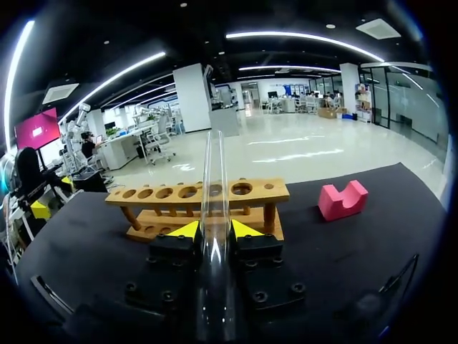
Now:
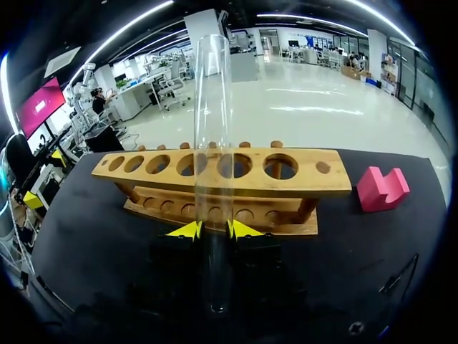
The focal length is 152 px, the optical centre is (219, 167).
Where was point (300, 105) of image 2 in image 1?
[280, 155]
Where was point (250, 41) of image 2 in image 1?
[232, 96]
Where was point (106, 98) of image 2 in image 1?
[96, 144]
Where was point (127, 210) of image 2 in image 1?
[130, 236]
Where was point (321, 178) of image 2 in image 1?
[267, 191]
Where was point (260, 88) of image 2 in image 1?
[242, 143]
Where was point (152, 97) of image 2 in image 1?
[139, 150]
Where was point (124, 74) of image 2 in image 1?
[113, 123]
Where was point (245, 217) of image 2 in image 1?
hidden
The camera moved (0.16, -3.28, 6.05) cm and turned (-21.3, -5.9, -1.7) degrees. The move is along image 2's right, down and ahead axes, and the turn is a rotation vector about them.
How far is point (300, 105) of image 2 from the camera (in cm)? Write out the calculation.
Match in image 1: (280, 155)
Lens distortion: too large to triangulate
Estimated depth ≈ 196.0 cm
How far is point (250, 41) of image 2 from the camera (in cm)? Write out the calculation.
Match in image 1: (232, 96)
Lens distortion: too large to triangulate
Estimated depth ≈ 389.8 cm
